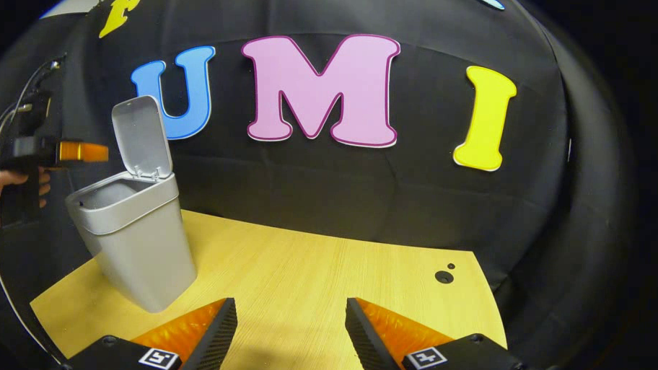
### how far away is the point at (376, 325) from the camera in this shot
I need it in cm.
10.3 cm

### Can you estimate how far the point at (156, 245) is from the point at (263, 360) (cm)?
30.7 cm

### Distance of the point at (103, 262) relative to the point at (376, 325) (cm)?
48.8 cm

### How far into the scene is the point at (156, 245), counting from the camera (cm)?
32.0 cm

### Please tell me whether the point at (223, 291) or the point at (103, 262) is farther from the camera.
the point at (223, 291)

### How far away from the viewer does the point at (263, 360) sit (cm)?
26.9 cm

